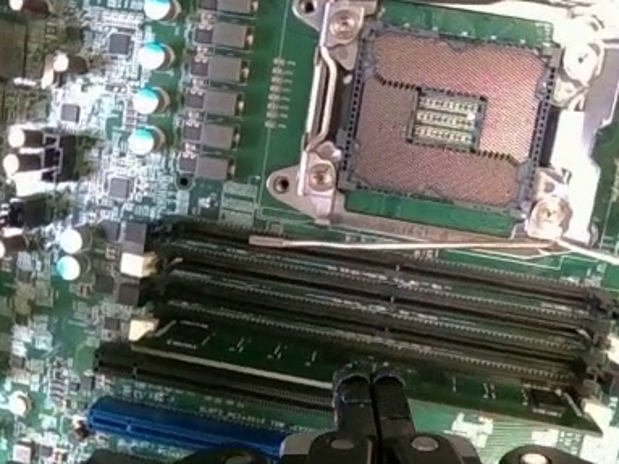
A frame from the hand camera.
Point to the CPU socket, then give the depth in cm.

(448, 115), 19.2 cm

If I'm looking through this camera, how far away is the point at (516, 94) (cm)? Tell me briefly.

It's roughly 18.7 cm from the lens.

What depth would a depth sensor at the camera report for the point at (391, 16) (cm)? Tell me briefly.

Roughly 19.0 cm.

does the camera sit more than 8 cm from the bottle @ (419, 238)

This photo doesn't show any bottle.

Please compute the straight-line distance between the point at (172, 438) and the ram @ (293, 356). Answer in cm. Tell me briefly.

Close to 5.5 cm.

